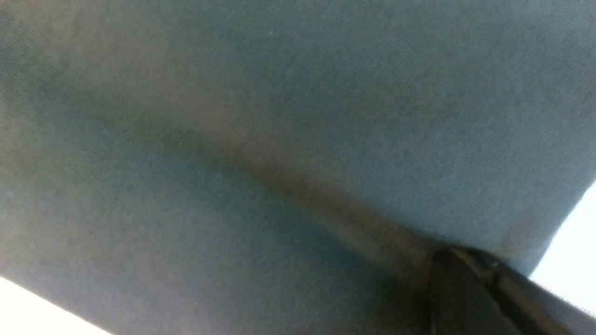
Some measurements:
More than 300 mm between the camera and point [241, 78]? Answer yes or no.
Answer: no
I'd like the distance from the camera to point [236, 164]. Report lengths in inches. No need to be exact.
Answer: 5 in
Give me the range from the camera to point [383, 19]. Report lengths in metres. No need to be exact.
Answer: 0.11 m
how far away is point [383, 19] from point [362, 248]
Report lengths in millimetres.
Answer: 61 mm
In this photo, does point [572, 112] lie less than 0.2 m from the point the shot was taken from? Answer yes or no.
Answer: yes
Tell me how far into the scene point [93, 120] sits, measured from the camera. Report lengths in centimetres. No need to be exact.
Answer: 12 cm
